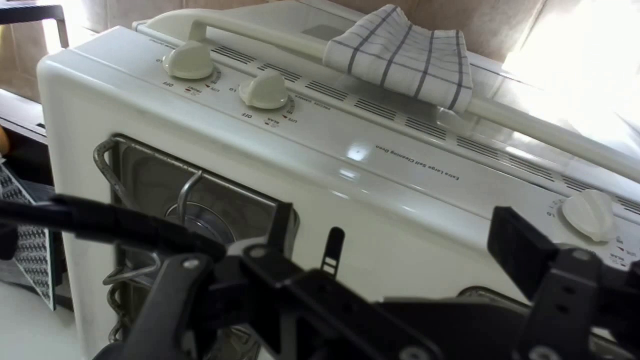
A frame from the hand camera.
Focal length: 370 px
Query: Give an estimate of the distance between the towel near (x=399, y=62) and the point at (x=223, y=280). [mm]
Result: Between the towel near (x=399, y=62) and the point at (x=223, y=280), the distance is 359 millimetres.
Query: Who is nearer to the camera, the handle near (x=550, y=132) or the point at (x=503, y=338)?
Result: Checking the handle near (x=550, y=132) against the point at (x=503, y=338), the one with less depth is the point at (x=503, y=338).
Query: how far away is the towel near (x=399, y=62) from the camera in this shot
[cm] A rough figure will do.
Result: Measured from the camera, the towel near (x=399, y=62) is 41 centimetres away.
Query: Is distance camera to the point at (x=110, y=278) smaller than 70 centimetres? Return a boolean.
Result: True
